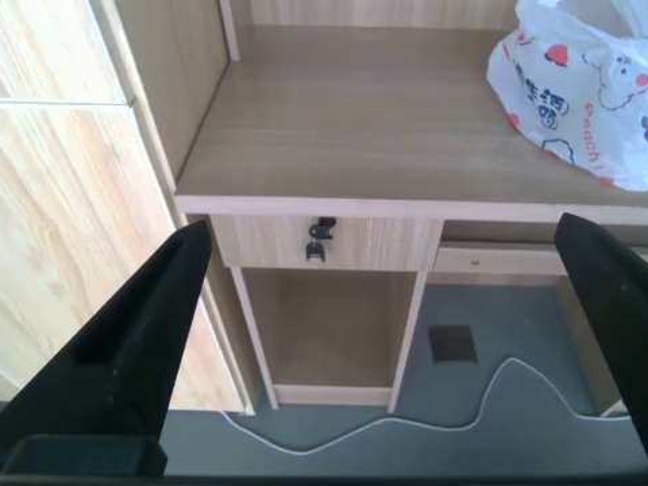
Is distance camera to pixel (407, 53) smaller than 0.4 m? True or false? False.
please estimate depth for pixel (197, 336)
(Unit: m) Estimated at 0.726 m.
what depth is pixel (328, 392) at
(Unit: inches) About 37.4 in.
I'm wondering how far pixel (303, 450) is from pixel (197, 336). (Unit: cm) I'd say 40.7 cm.
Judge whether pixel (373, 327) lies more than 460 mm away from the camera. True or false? True.
